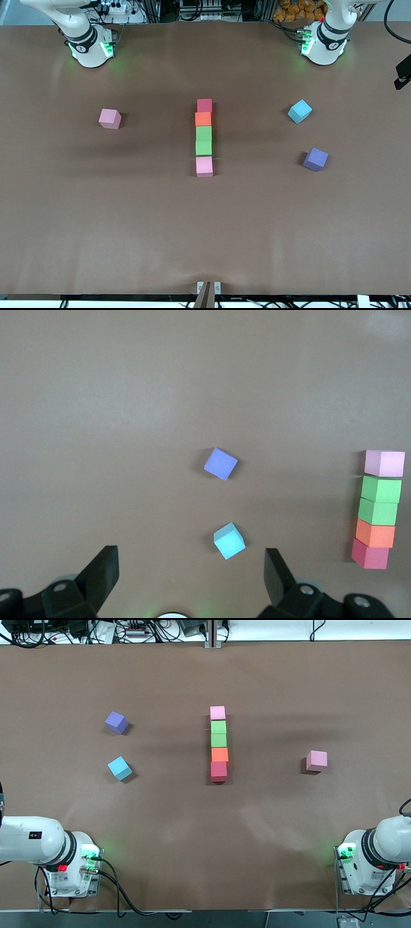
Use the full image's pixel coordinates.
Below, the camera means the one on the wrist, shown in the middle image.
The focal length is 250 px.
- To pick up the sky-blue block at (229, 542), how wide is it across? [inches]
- Something like 2.8 in.
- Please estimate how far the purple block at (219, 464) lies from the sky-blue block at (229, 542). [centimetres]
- Roughly 20.4 cm.
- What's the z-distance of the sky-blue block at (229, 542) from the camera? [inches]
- Roughly 25.4 in.
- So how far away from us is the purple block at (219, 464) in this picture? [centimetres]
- Approximately 61.6 cm.
